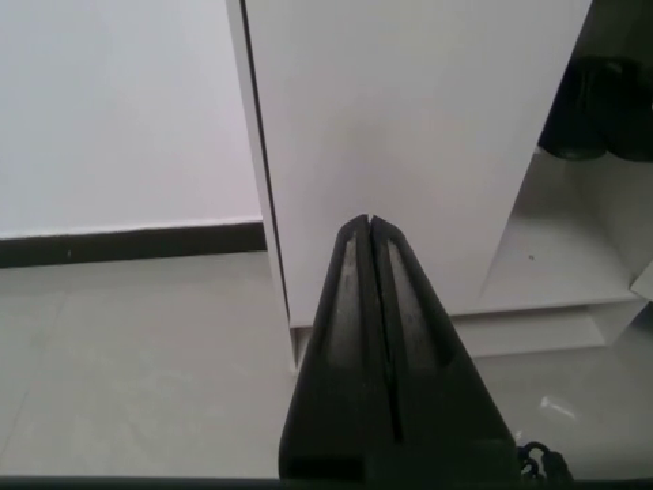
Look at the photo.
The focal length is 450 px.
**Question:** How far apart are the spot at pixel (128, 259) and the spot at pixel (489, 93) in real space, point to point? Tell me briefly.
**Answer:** It's about 55.3 cm.

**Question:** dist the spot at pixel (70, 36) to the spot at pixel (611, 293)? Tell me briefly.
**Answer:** The distance is about 63.4 cm.

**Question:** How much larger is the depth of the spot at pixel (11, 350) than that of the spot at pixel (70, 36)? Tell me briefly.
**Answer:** Something like 12.7 cm.

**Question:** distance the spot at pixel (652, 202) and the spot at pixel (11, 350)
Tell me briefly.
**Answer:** It comes to 79.4 cm.

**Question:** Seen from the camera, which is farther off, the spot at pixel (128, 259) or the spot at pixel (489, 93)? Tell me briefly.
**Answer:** The spot at pixel (128, 259), by depth.

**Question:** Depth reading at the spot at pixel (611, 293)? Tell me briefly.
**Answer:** 47.3 cm.

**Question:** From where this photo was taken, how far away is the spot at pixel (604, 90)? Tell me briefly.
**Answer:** 38.5 cm, roughly.

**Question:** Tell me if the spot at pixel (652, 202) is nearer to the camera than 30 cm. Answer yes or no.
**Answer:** No.

